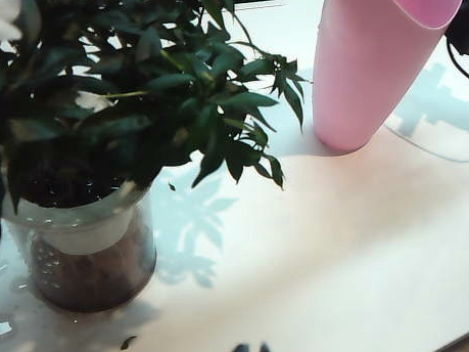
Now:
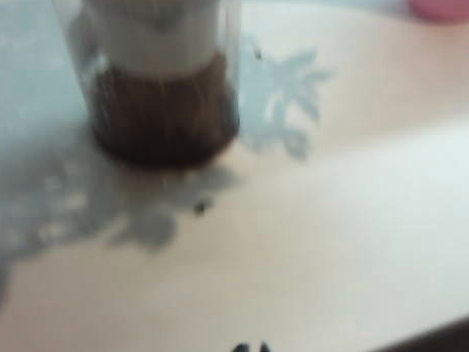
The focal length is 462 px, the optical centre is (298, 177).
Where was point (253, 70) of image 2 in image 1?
[168, 203]
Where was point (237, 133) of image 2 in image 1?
[155, 268]
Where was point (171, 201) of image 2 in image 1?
[102, 338]
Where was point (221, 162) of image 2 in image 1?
[142, 296]
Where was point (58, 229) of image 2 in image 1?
out of view
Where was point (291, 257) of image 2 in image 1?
out of view
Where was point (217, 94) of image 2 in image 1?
[134, 252]
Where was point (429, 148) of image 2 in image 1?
[309, 261]
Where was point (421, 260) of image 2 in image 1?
out of view
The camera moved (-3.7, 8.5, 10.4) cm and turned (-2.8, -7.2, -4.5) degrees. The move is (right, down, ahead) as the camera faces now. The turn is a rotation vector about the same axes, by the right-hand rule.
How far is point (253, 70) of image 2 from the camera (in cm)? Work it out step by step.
In image 1: (168, 203)
Lens distortion: small
Without the rotation = (168, 203) rotated by (2.8, 7.2, 4.5) degrees = (228, 172)
Shift in y = 172 - 70 = 102 px
Pixels from centre = 172 - 177 = -5 px
Depth = (focal length * move down - pixels from centre * move ahead) / shift = (462 * 8.5 - (-5) * 10.4) / 102 = (3927 - (-52)) / 102 = 3979 / 102 = 39.0 cm
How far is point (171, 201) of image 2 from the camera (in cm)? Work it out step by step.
In image 1: (102, 338)
Lens distortion: small
Without the rotation = (102, 338) rotated by (2.8, 7.2, 4.5) degrees = (159, 294)
Shift in y = 294 - 201 = 93 px
Pixels from centre = 294 - 177 = 117 px
Depth = (focal length * move down - pixels from centre * move ahead) / shift = (462 * 8.5 - 117 * 10.4) / 93 = (3927 - 1216.8) / 93 = 2710.2 / 93 = 29.1 cm
